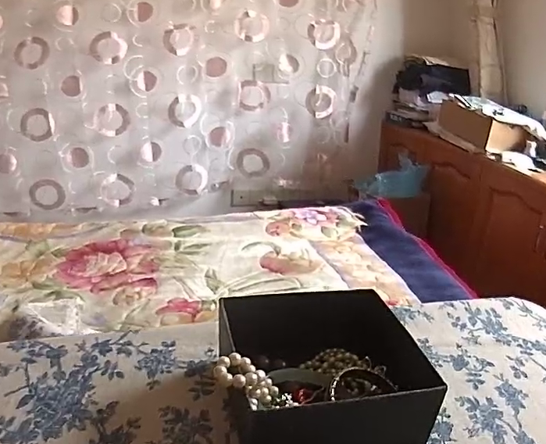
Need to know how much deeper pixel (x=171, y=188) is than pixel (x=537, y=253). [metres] Something like 0.71 m.
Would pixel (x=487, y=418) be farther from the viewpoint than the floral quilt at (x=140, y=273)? no
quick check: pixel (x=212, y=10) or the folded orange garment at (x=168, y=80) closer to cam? I'd need a view that shows the folded orange garment, and this one doesn't.
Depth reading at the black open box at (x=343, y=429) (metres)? Approximately 0.26 m.
